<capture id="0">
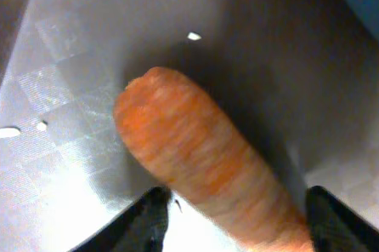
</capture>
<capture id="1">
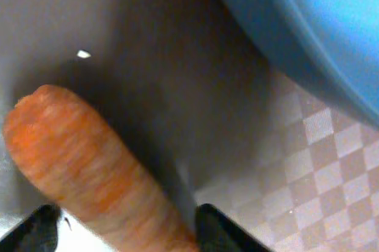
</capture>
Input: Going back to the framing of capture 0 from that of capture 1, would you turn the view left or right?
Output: left
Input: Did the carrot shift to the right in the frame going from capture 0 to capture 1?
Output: no
